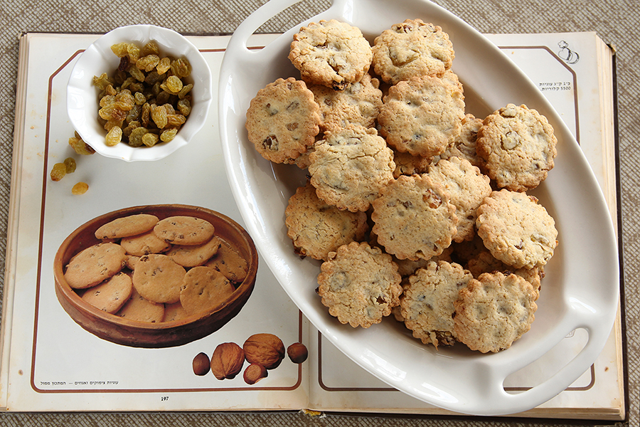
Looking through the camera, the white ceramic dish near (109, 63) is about 39.3 centimeters away.
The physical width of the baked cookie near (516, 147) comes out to 5.3 centimeters.
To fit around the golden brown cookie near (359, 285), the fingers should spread 5.2 centimeters.
